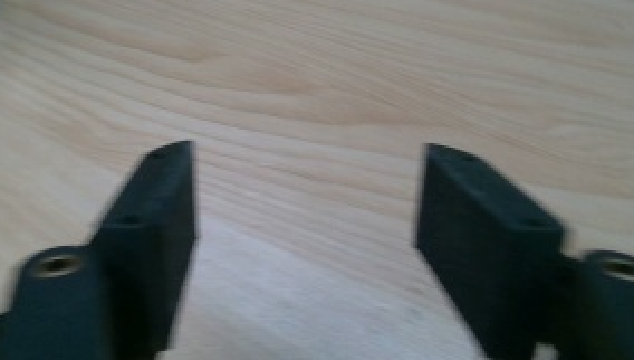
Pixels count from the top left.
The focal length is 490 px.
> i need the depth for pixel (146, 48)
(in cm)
About 23.9 centimeters from the camera.
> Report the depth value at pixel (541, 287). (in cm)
I'd estimate 7.7 centimeters.
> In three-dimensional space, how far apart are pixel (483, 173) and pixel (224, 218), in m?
roughly 0.107 meters
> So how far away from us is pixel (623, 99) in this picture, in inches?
Roughly 9.4 inches.
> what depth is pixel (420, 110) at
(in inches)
8.8 inches from the camera.
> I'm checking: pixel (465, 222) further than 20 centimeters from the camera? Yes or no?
no
